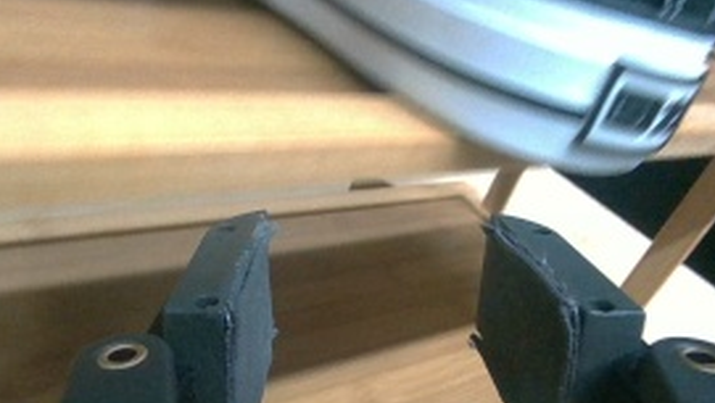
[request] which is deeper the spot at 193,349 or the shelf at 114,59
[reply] the shelf at 114,59
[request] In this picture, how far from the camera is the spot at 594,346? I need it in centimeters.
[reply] 7.6 centimeters
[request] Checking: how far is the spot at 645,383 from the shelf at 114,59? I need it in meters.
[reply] 0.111 meters
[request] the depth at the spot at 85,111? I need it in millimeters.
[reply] 90 millimeters
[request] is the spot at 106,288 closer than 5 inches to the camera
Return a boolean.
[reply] false
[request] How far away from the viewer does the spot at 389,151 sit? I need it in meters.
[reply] 0.114 meters
